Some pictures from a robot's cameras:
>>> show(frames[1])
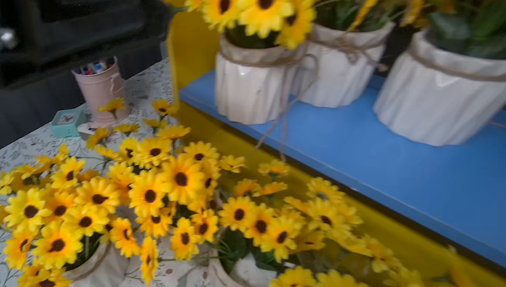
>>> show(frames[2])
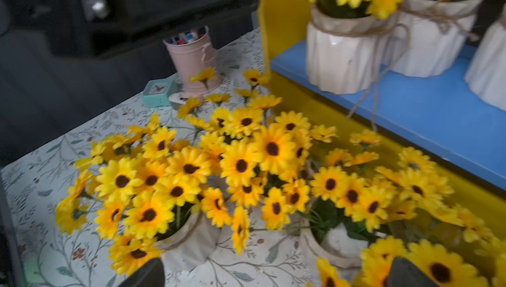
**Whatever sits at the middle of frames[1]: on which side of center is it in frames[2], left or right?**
right

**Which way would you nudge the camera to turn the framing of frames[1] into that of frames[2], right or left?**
left

